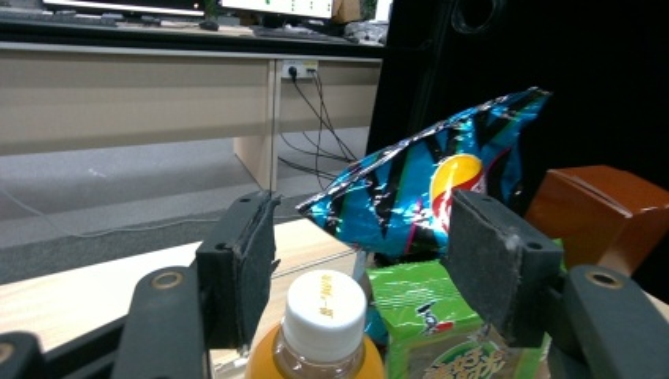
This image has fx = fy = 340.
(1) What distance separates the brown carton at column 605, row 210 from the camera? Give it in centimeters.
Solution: The brown carton at column 605, row 210 sits about 17.6cm away.
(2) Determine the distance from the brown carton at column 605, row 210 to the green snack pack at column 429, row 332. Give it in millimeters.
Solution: About 111mm.
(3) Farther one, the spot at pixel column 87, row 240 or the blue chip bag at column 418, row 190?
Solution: The more distant is the spot at pixel column 87, row 240.
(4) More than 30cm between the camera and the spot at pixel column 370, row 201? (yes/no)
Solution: no
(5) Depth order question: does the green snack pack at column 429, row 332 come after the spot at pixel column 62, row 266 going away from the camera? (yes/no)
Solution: no
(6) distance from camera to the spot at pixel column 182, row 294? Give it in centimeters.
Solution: Depth: 6.2cm.
